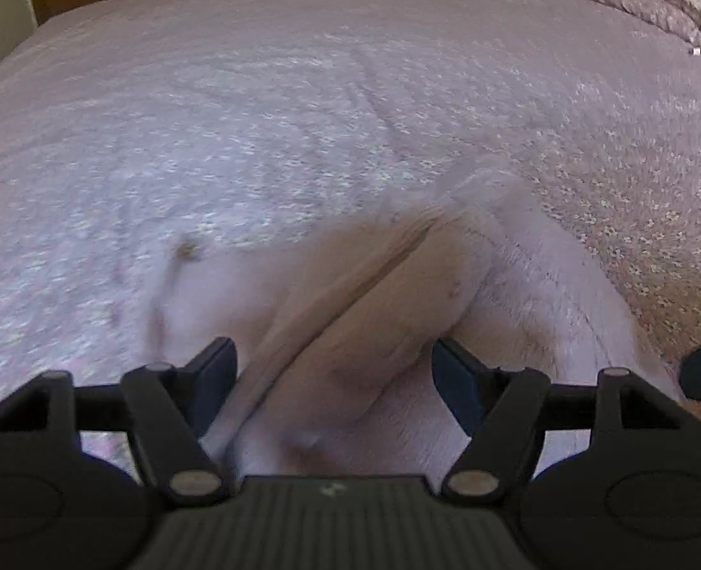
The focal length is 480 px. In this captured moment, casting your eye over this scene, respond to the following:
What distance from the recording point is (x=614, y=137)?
1.269 feet

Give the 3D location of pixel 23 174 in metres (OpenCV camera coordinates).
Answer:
(-0.331, -0.103, 0.388)

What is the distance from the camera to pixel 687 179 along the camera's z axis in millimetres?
335

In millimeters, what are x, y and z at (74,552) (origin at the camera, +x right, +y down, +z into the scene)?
(-33, 34, 45)

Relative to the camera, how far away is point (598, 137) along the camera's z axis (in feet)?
1.268

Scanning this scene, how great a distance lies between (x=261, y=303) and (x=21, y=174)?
0.336 m

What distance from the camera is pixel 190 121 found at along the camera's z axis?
1.422 ft

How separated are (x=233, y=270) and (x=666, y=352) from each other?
26.2 centimetres

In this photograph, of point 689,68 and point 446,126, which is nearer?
point 446,126

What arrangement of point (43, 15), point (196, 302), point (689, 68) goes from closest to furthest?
point (196, 302) < point (689, 68) < point (43, 15)

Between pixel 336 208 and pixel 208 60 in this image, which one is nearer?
pixel 336 208

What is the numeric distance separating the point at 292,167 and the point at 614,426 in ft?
1.076

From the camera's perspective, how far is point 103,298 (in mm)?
275

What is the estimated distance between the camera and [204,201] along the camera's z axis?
341 mm

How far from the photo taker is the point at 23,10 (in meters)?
2.138

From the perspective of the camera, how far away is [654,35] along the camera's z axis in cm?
62.8

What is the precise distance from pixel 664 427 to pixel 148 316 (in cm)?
26.2

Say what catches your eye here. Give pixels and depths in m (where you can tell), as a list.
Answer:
- pink flowered bedspread (213,105): 0.455 m
- small pale pink knitted garment (391,297)
